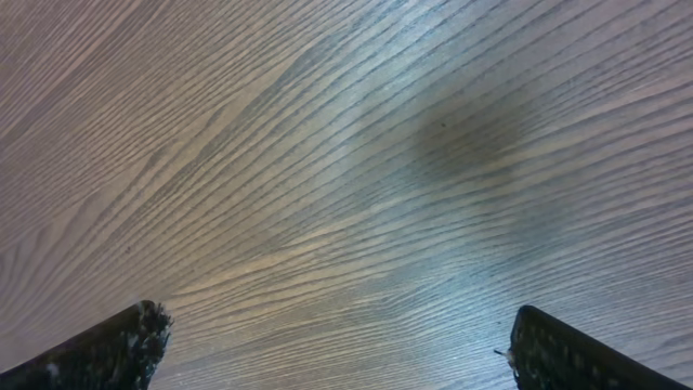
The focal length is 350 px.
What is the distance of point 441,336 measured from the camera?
0.279 metres

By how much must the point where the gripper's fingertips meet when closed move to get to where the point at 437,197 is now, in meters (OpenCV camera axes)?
(0.067, -0.032, 0.152)

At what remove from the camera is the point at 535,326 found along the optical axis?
0.086 metres

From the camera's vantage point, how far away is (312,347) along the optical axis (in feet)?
1.034

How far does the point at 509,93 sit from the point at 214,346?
1.116 feet

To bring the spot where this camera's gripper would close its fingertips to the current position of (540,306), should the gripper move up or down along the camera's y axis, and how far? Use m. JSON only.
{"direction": "down", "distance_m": 0.046}

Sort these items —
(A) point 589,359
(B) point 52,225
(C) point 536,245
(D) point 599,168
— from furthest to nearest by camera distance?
(B) point 52,225 > (C) point 536,245 > (D) point 599,168 > (A) point 589,359

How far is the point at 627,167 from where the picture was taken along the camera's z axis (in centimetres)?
21.2

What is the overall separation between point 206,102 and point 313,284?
0.557 feet

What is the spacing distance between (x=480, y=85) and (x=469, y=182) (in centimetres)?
6.4

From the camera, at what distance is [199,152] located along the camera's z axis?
28.7 cm

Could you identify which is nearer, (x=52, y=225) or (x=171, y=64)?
(x=171, y=64)

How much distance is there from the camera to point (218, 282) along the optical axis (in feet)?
1.055

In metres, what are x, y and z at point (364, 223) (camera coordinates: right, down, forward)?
(0.016, 0.023, 0.267)

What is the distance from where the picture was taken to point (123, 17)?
270mm

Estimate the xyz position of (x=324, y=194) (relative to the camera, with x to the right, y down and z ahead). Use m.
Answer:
(-0.015, 0.001, 0.269)

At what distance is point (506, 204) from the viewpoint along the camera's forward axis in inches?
9.32

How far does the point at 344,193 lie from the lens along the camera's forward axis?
0.867 feet

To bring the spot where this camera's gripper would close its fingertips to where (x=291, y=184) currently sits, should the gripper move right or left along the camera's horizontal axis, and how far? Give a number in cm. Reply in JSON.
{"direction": "left", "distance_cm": 4.0}

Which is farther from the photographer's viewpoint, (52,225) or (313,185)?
(52,225)

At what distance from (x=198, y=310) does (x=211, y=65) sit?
22.6 cm

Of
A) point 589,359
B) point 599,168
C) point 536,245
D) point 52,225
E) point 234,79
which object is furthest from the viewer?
point 52,225

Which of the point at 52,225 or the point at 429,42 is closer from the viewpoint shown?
the point at 429,42

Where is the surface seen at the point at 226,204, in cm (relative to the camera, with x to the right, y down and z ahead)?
(-9.8, 0.9, 29.5)

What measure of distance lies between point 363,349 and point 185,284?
177 mm

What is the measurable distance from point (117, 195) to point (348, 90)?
239mm

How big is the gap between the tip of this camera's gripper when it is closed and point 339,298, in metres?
0.205
